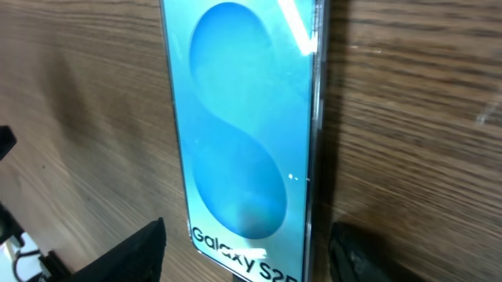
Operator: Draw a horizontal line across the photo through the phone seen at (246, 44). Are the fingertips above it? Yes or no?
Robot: no
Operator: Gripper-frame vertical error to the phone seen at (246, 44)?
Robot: up by 2.6 inches
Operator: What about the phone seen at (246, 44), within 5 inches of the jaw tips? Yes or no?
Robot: yes
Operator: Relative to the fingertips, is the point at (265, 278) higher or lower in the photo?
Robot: lower
